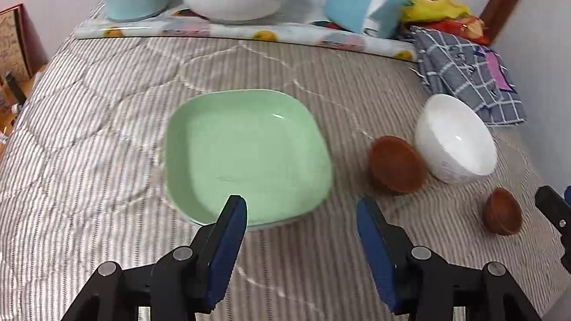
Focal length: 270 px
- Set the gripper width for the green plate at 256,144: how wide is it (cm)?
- 14.4 cm
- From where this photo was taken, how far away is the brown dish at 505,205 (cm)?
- 28.3 cm
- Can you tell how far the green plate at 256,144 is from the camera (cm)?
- 26.1 cm
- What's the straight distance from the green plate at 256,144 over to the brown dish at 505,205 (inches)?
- 13.4 in
